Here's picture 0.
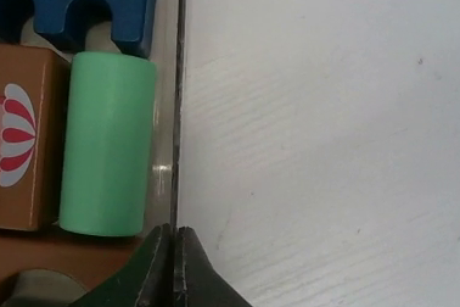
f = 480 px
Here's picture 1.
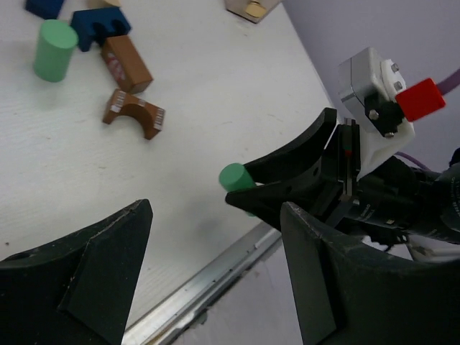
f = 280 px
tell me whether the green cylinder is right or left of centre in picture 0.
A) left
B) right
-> A
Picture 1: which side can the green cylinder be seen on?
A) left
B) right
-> A
